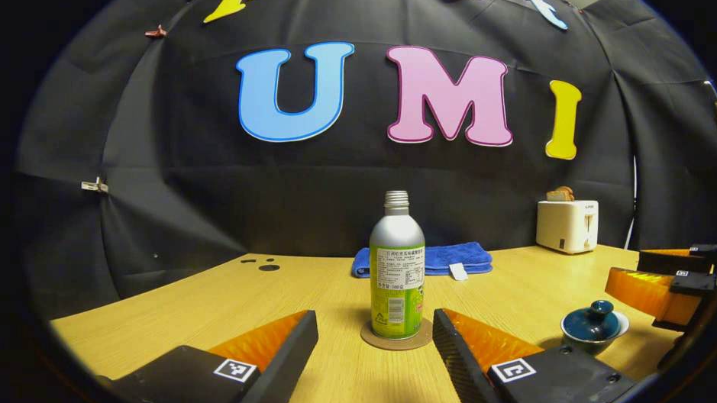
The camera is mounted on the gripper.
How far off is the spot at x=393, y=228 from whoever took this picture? That's 211 millimeters.
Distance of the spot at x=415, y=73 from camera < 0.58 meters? yes
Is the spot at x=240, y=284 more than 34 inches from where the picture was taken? no
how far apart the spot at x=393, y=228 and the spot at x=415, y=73 approx 411 millimeters
